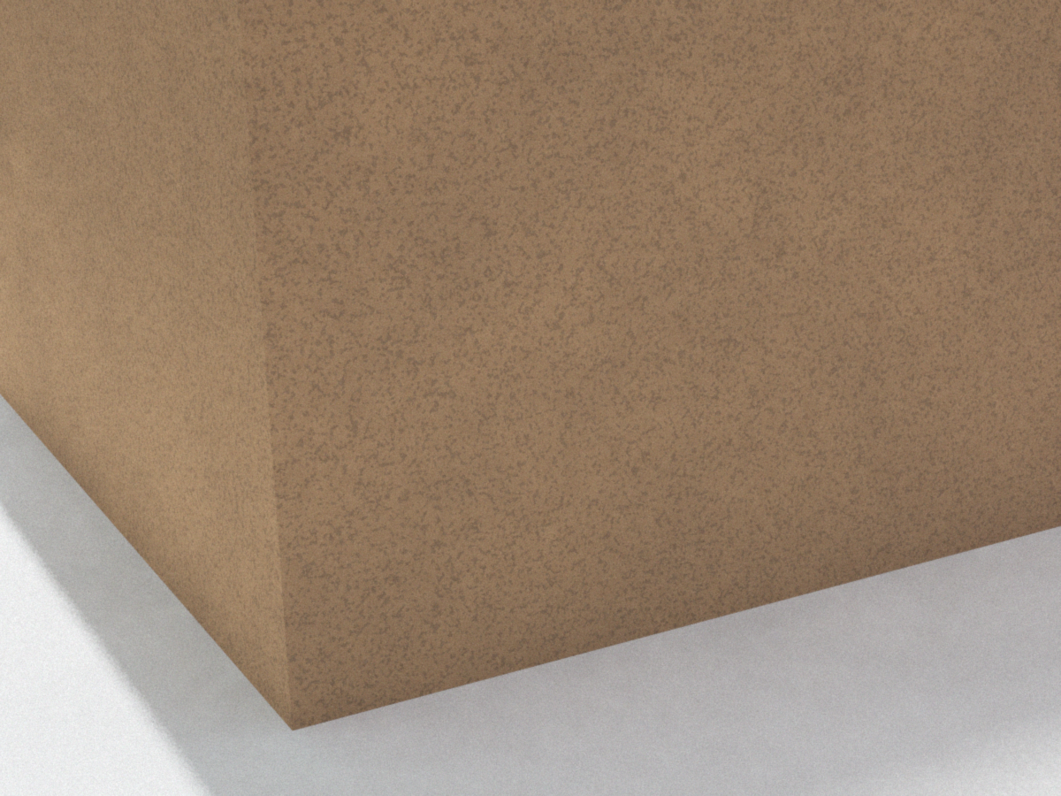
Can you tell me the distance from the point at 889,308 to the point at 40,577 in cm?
31.9

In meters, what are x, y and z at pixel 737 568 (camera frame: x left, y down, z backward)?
(-0.070, 0.058, -0.623)

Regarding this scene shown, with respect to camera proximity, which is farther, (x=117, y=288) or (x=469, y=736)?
(x=117, y=288)

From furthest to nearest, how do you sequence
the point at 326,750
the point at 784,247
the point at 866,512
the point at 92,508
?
1. the point at 92,508
2. the point at 866,512
3. the point at 784,247
4. the point at 326,750

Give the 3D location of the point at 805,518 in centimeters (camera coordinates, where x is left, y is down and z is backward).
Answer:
(-9.5, 4.1, -63.1)

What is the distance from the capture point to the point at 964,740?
1.774ft

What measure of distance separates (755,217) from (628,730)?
0.167 meters

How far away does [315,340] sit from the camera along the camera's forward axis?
1.722ft

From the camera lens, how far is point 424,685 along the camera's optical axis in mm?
575

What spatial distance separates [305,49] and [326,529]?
140 mm

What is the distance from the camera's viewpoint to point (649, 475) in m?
0.595

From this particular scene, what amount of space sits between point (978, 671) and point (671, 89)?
0.680 feet

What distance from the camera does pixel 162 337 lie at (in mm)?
610

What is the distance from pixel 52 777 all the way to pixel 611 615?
7.22 inches

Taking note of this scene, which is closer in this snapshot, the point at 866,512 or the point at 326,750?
the point at 326,750

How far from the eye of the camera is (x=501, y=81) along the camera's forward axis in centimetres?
53.1

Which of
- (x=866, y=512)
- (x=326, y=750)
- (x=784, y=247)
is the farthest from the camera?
(x=866, y=512)

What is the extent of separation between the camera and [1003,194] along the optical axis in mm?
635

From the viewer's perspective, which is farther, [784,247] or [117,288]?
[117,288]

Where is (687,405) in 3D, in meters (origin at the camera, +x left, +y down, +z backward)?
(-0.051, 0.002, -0.594)

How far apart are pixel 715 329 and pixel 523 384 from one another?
70 millimetres

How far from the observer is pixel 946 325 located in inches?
25.13

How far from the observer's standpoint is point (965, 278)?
0.636 m
